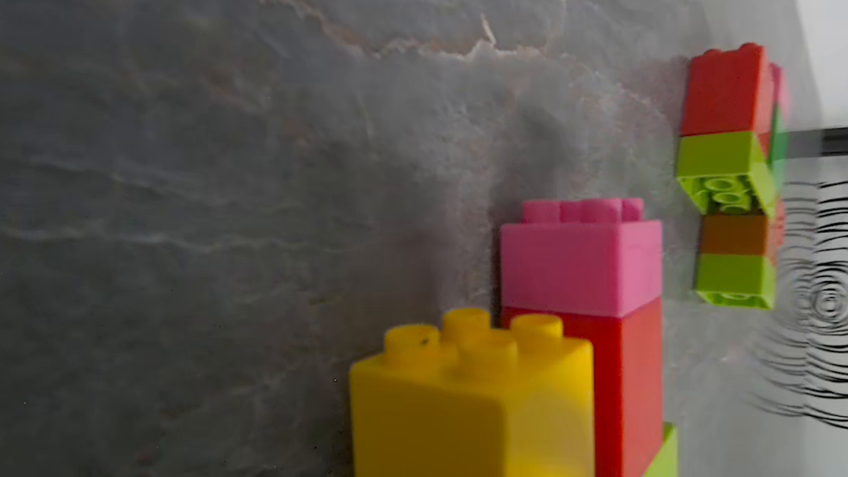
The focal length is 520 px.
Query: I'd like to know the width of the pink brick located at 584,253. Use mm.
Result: Around 24 mm
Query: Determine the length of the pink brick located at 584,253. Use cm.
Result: Around 3.9 cm
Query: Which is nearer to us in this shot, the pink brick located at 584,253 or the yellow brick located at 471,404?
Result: The yellow brick
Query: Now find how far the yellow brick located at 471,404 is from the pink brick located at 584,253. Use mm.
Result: Around 49 mm
